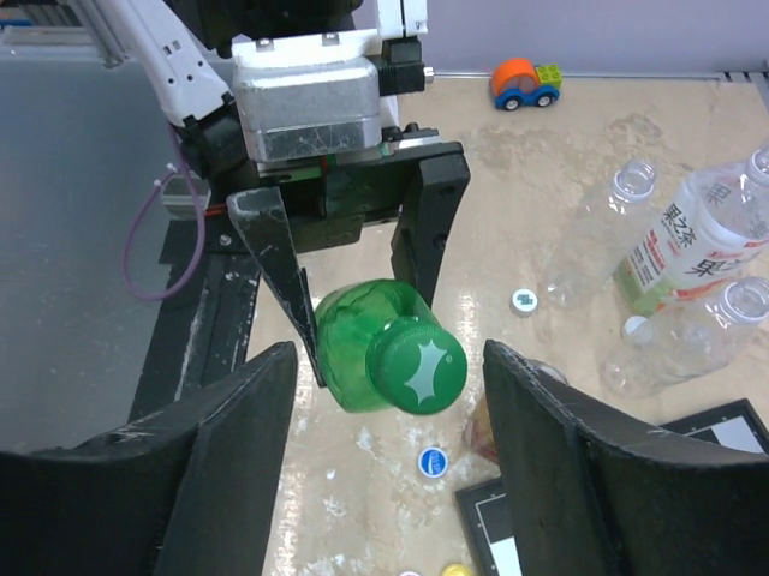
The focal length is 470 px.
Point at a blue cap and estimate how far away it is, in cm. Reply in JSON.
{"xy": [434, 461], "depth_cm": 46.5}
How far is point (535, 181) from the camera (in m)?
0.63
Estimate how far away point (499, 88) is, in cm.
66.7
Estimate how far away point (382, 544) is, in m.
0.45
